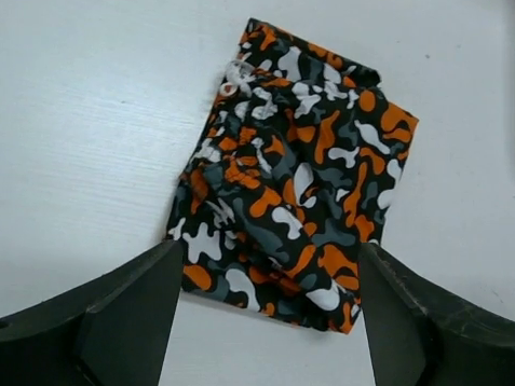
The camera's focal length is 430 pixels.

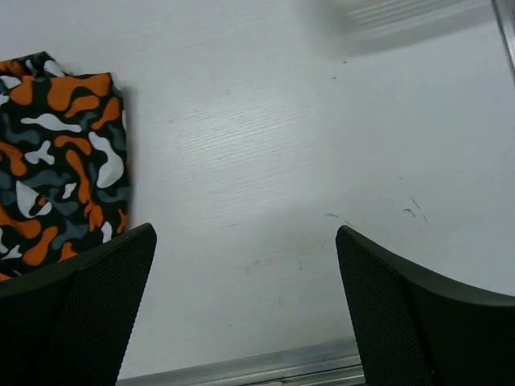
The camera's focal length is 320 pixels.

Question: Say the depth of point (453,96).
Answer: Around 14.0 inches.

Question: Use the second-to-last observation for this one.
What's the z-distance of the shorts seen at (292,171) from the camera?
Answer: Around 18.8 inches.

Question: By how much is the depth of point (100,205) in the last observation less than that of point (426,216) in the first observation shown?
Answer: 8.4 inches.

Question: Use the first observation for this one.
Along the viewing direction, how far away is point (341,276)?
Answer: Around 18.6 inches.

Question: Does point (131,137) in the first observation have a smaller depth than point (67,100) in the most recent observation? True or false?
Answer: False.

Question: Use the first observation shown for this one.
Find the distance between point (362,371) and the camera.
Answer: Around 20.1 inches.

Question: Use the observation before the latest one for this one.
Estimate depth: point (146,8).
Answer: Around 18.3 inches.

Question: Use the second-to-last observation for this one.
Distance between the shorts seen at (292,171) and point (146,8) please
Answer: Around 9.2 inches.

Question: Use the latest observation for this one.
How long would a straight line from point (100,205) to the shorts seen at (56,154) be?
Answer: Around 3.0 inches.

